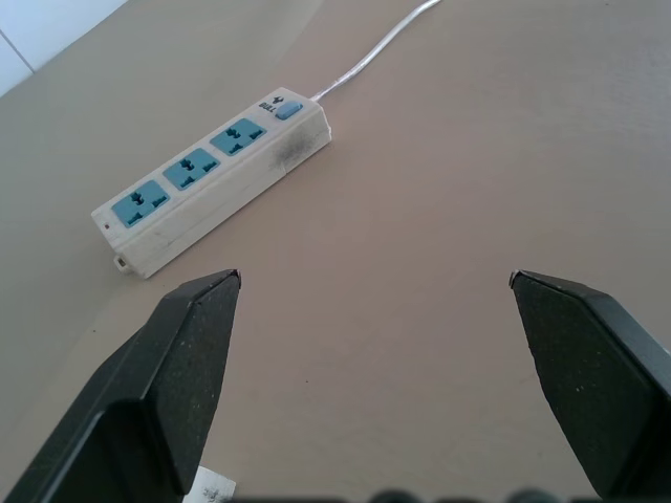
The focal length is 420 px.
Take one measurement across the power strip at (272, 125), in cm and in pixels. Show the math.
Real size ≈ 5.9 cm
Edge pixels: (257, 102), (298, 164)
Apparent size = √((298 − 257)² + (164 − 102)²) = 74 px
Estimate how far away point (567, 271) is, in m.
0.222
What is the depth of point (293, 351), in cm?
23.0
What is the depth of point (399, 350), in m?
0.217
